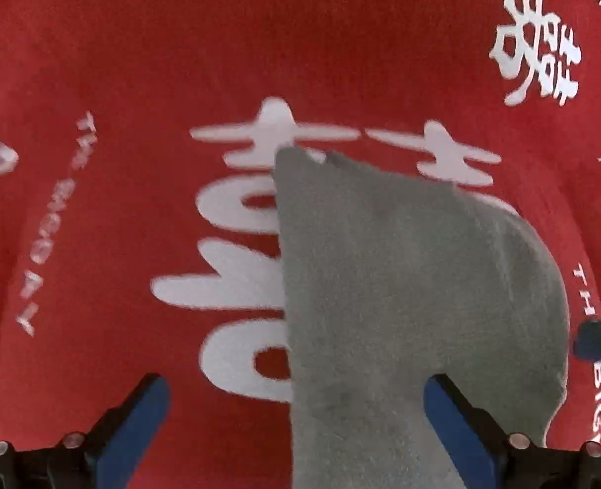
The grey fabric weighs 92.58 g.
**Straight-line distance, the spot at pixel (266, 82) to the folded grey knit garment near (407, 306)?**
about 9.8 inches

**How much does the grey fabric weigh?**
92.58 g

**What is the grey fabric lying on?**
A red cloth with white print.

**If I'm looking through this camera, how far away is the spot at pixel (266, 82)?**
about 10.9 inches

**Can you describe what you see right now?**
A piece of grey fabric lies on a red cloth printed with white lettering and characters, with the two blue-padded tips of my gripper at the bottom edge.

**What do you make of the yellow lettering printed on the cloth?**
The lettering is white, not yellow.

